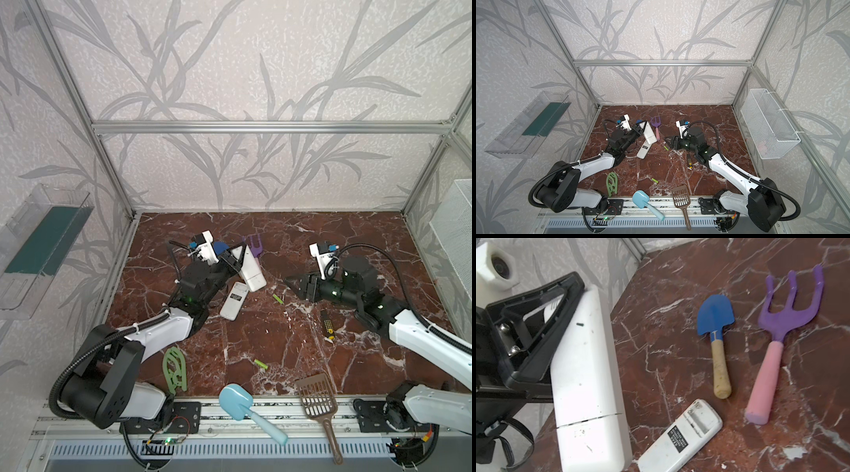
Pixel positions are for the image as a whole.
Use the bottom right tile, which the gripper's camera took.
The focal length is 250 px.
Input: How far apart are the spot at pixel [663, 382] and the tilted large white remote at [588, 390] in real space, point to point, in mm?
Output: approx. 278 mm
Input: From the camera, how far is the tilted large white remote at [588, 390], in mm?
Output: approx. 169 mm
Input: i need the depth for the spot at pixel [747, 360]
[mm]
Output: approx. 367 mm
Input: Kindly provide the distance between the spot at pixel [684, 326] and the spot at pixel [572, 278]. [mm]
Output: approx. 322 mm
